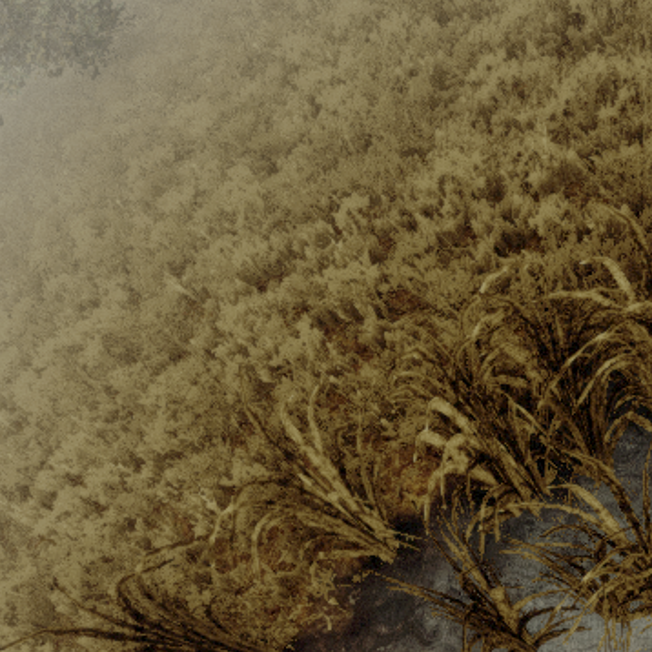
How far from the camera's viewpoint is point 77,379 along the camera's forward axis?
7.42 meters

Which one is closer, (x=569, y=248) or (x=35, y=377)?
(x=569, y=248)

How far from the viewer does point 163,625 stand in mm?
3202

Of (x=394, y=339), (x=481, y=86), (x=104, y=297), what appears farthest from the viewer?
(x=104, y=297)

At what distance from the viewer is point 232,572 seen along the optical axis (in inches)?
178

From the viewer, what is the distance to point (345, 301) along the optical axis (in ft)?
19.0

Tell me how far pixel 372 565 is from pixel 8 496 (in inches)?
197

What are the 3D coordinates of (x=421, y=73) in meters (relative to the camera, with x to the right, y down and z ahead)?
(1.09, -2.82, 7.05)

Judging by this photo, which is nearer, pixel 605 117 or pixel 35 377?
pixel 605 117

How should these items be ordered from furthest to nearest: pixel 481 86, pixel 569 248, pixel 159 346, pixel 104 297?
pixel 104 297
pixel 159 346
pixel 481 86
pixel 569 248

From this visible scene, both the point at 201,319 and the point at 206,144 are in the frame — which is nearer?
the point at 201,319

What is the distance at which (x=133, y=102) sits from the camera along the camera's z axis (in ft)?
43.1

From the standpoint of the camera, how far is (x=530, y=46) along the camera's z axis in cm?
666

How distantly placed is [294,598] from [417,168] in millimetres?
4496

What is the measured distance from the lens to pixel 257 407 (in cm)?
572

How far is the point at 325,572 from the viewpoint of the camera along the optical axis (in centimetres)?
430

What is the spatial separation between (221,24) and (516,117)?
9454 mm

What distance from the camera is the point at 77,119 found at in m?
15.5

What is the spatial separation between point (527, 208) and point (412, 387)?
10.4 feet

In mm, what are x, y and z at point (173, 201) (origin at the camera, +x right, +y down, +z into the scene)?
(-2229, -1766, 8787)

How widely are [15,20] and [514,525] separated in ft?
57.2

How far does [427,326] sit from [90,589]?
4.06 metres

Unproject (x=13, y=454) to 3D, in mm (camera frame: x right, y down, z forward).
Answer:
(-3985, 1665, 7248)
